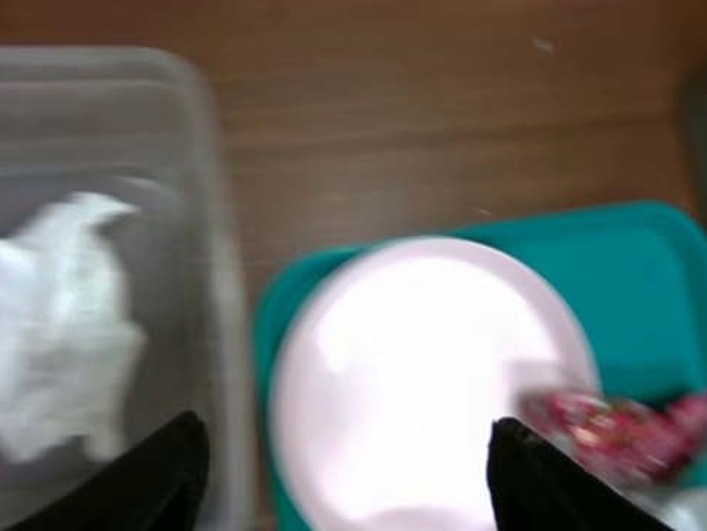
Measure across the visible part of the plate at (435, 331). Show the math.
Physical span: about 18.7 cm
Opposite edges: (271, 384), (597, 384)
Span in the image = 597 - 271 = 326 px
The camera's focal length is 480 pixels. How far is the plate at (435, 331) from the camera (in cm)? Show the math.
Depth = focal length * physical span / span in the image = 480 * 18.7 / 326 = 27.5 cm
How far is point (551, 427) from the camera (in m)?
0.26
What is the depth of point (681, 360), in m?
0.32
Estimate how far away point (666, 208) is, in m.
0.31
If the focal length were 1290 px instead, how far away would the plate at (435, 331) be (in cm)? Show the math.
Depth = focal length * physical span / span in the image = 1290 * 18.7 / 326 = 74.0 cm
